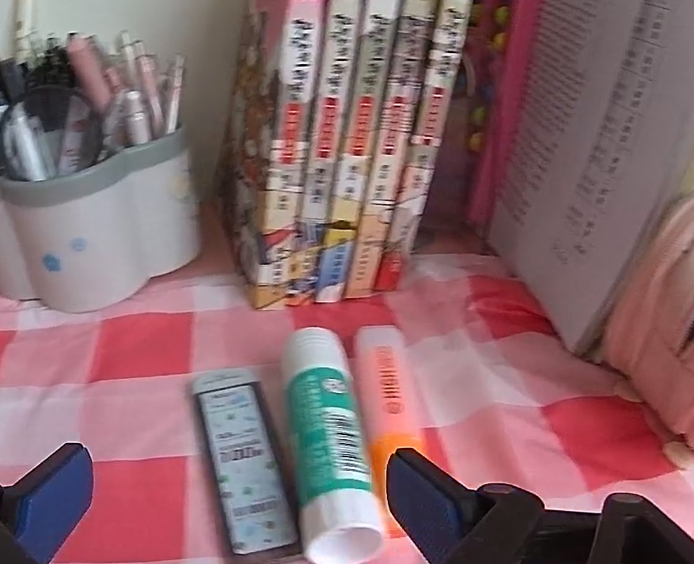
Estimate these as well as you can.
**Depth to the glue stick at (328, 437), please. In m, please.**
0.219 meters from the camera.

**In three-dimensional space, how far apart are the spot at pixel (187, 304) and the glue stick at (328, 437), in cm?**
I'd say 15.4 centimeters.

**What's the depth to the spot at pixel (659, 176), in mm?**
Maybe 254 millimeters.

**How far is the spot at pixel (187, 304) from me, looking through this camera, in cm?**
Close to 33.8 centimeters.

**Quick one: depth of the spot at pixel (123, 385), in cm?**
28.0 centimeters or so.

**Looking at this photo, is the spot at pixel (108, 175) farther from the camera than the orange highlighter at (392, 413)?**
yes

